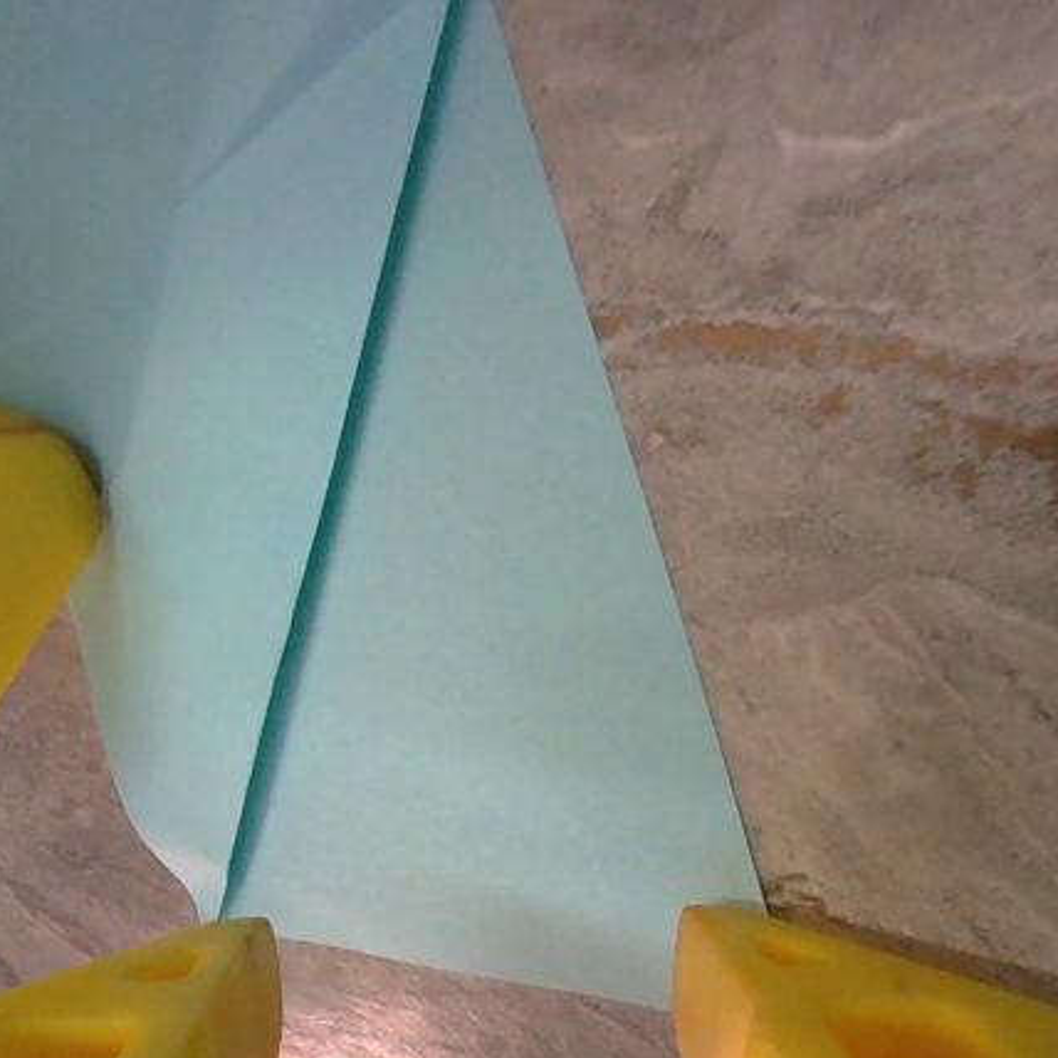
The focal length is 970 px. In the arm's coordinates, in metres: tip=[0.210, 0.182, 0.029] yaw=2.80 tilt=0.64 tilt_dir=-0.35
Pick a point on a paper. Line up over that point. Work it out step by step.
Paper: pixel (401, 705)
Spot straight below the gripper: (571, 862)
Gap right in the image ≈ -0.023 m
Gap up in the image ≈ 0.013 m
Image right, in the arm's axes = (cos(yaw), sin(yaw)) = (cos(2.80), sin(2.80)) = (-0.942, 0.335)
Image up, in the arm's axes = (-sin(yaw), cos(yaw)) = (-0.335, -0.942)
Move = gap right × image right + gap up × image up = -0.023 × (-0.942, 0.335) + 0.013 × (-0.335, -0.942) = (0.017, -0.020) m
Target = tip + move = (0.210, 0.182) + (0.017, -0.020) = (0.227, 0.162) m
Length of the move = √(0.017² + (-0.020)²) = 0.026 m
Lined up before the move (within 0.02 m)? 0.026 ≥ 0.02, so no
